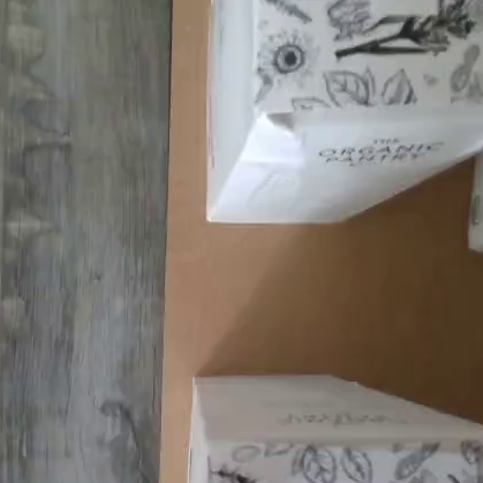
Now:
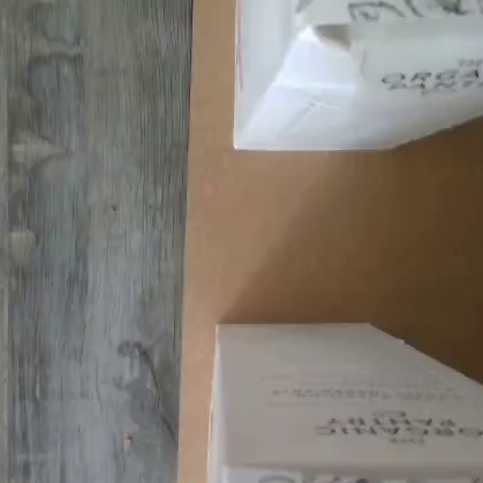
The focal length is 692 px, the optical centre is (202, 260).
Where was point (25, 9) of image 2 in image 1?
[21, 105]
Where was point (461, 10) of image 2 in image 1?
[370, 103]
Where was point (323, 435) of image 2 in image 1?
[282, 423]
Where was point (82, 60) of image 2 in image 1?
[71, 148]
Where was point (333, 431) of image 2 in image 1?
[290, 421]
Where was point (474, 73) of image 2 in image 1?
[386, 148]
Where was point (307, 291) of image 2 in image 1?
[273, 346]
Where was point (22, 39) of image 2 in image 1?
[18, 130]
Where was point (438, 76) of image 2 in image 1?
[360, 151]
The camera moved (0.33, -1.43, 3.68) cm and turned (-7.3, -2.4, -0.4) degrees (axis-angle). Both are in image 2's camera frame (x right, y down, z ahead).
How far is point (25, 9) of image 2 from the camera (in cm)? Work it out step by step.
Match in image 1: (21, 105)
Lens distortion: small
Corrected for the turn = (21, 105) rotated by (7.3, 2.4, 0.4) degrees = (47, 10)
Disparity in x = 47 − 25 = 22 px
Pixels from centre = 47 − 202 = -155 px
Depth = (focal length × move right − pixels from centre × move ahead) / disparity = (692 × 0.33 − (-155) × 3.68) / 22 = (228.36 − (-570.4)) / 22 = 798.76 / 22 = 36.3 cm
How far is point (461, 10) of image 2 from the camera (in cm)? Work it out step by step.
Match in image 1: (370, 103)
Lens distortion: small
Corrected for the turn = (370, 103) rotated by (7.3, 2.4, 0.4) degrees = (410, 6)
Disparity in x = 410 − 461 = -51 px
Pixels from centre = 410 − 202 = 208 px
Depth = (focal length × move right − pixels from centre × move ahead) / disparity = (692 × 0.33 − 208 × 3.68) / (-51) = (228.36 − 765.44) / (-51) = -537.08 / (-51) = 10.5 cm
